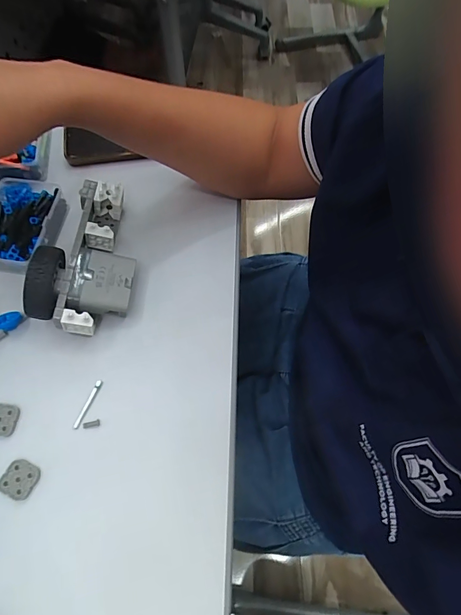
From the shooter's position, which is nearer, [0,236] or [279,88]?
[0,236]

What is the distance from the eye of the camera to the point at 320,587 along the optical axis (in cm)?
77.3

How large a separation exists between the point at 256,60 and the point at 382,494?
4.662 ft

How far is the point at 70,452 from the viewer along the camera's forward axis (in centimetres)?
29.6

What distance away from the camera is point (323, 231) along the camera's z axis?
12.00 inches

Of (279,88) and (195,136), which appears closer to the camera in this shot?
(195,136)

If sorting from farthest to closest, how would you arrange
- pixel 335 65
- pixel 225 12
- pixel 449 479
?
pixel 335 65 > pixel 225 12 > pixel 449 479

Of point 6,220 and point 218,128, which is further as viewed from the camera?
point 6,220

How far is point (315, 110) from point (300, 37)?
1.20 metres

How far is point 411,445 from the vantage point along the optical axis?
0.752ft

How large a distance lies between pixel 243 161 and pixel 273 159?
2.9 cm

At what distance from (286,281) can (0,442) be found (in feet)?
1.20

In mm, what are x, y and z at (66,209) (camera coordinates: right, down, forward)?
(-175, -105, 389)

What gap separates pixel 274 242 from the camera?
1.11 m

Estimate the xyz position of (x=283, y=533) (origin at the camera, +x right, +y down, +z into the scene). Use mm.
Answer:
(65, 275, 441)

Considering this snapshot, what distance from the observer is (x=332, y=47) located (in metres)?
1.22

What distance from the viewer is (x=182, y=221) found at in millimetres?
391

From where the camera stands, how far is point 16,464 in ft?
0.94

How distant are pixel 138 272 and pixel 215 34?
128.6 centimetres

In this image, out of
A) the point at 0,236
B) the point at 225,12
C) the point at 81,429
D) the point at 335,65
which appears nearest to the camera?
the point at 81,429

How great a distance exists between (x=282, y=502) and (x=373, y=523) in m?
0.19

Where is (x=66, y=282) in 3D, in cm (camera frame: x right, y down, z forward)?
(-14.3, -2.2, 31.5)

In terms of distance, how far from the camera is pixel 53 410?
307mm
